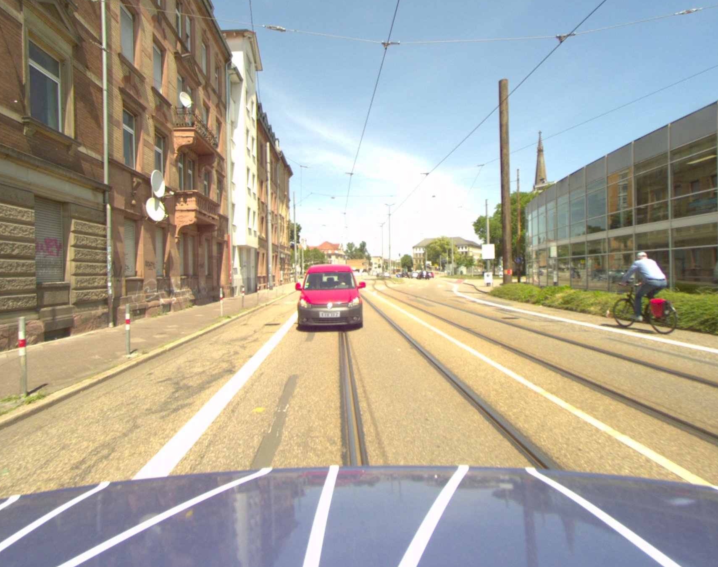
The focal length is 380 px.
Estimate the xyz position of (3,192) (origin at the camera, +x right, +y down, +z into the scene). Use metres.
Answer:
(-7.11, -1.82, 7.09)

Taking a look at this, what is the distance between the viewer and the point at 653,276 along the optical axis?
8.74 meters

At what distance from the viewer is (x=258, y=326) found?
40.0 feet

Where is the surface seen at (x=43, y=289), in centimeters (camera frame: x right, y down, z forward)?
(-734, 14, 836)

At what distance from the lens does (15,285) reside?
7353mm

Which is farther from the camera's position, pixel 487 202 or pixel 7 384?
pixel 487 202

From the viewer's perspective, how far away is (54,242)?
28.7ft

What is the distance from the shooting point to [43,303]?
8167 mm

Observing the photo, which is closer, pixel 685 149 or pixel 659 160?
pixel 685 149

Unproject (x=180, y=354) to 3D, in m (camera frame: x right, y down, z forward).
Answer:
(-4.02, 1.58, 8.28)

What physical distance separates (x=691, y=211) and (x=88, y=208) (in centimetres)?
2123

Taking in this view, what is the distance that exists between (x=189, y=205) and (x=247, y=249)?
1237 centimetres

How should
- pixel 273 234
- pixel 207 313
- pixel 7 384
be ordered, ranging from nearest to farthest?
pixel 7 384 < pixel 207 313 < pixel 273 234

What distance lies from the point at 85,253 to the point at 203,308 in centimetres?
760

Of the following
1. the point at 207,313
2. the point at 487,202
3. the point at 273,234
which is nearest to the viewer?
the point at 207,313

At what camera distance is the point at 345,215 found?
25.8m

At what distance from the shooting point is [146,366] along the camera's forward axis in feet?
23.0

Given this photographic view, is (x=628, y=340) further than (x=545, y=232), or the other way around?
(x=545, y=232)

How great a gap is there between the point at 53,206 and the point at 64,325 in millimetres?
2865

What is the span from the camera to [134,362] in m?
7.14

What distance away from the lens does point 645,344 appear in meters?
8.37

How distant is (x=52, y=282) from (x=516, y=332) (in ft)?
37.9

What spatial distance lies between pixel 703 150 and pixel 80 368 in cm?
2182
